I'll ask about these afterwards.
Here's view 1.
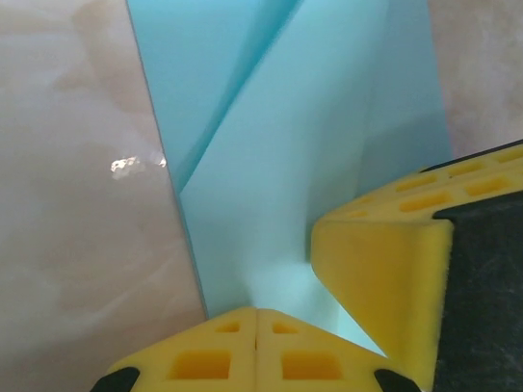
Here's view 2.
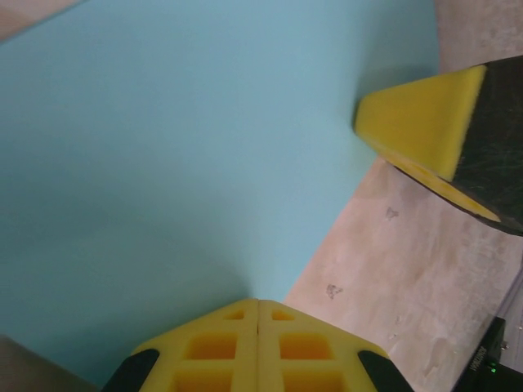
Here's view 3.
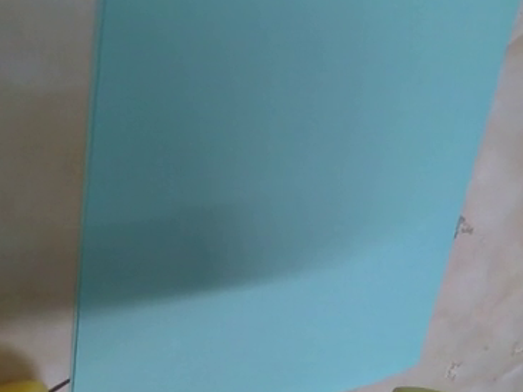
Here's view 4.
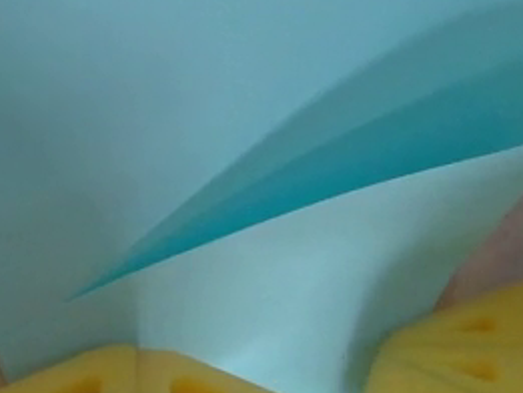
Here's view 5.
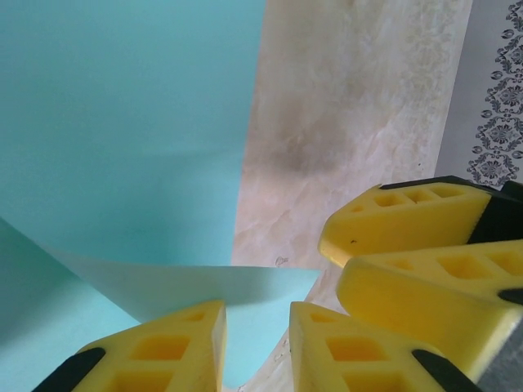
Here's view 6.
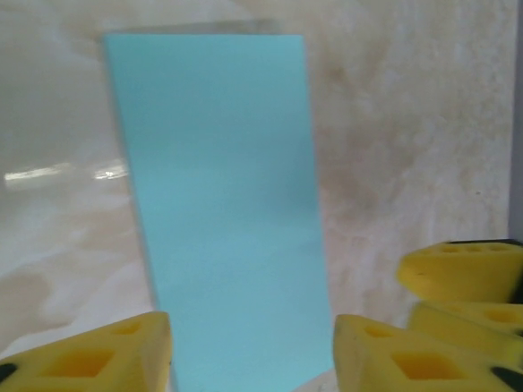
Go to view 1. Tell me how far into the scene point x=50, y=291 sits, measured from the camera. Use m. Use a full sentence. Judging by eye, point x=50, y=291 is 0.072 m from the camera.
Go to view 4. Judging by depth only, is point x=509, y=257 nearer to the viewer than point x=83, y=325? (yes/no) no
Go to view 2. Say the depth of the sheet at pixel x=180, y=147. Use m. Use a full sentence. Judging by eye, the sheet at pixel x=180, y=147 is 0.077 m from the camera.
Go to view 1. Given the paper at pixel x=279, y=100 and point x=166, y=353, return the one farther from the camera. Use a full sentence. Between the paper at pixel x=279, y=100 and point x=166, y=353, the more distant from the lens is the paper at pixel x=279, y=100.
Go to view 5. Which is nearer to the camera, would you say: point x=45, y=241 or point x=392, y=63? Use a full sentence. Between point x=45, y=241 and point x=392, y=63, the one that comes first in depth is point x=45, y=241.
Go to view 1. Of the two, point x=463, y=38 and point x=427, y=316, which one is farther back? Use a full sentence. As for point x=463, y=38 and point x=427, y=316, the farther away is point x=463, y=38.
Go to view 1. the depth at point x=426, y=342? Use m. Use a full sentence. Judging by eye, point x=426, y=342 is 0.071 m from the camera.
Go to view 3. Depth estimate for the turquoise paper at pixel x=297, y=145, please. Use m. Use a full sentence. The turquoise paper at pixel x=297, y=145 appears at a camera distance of 0.107 m.
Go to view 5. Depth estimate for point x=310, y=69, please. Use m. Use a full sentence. From where the picture was taken, point x=310, y=69 is about 0.164 m away.
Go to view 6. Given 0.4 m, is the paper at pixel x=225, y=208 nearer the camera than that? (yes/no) yes
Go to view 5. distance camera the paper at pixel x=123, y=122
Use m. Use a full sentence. Seen from the camera, the paper at pixel x=123, y=122 lies at a depth of 0.094 m.
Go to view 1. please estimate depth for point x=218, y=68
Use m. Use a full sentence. Measured from the camera, point x=218, y=68 is 0.085 m away.
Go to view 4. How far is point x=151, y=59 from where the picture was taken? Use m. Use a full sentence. Point x=151, y=59 appears at a camera distance of 0.083 m.
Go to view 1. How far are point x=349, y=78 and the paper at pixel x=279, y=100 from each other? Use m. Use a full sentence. The distance separating point x=349, y=78 and the paper at pixel x=279, y=100 is roughly 0.024 m.
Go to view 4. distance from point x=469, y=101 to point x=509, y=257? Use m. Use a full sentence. Taking depth into account, point x=469, y=101 and point x=509, y=257 are 0.036 m apart.
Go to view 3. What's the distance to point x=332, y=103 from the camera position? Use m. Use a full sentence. From where the picture was taken, point x=332, y=103 is about 0.108 m away.
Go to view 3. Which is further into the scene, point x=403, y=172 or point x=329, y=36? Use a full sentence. Checking point x=403, y=172 against point x=329, y=36, the farther from the camera turns out to be point x=403, y=172.
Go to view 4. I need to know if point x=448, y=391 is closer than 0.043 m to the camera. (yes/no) no
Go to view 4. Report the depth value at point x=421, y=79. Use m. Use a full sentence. In camera coordinates, point x=421, y=79 has a depth of 0.111 m.
